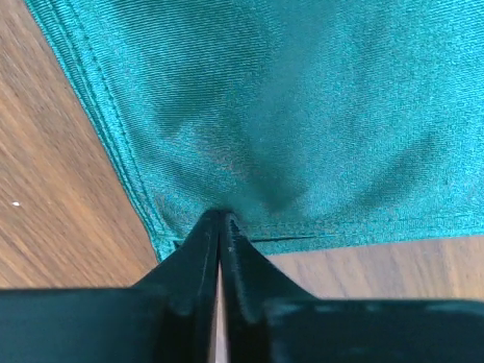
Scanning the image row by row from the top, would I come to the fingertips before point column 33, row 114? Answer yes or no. No.
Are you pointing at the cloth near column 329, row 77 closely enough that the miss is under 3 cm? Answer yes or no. No.
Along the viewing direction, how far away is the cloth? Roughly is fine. Roughly 12 cm.
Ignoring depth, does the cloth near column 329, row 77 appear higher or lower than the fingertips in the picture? Higher.
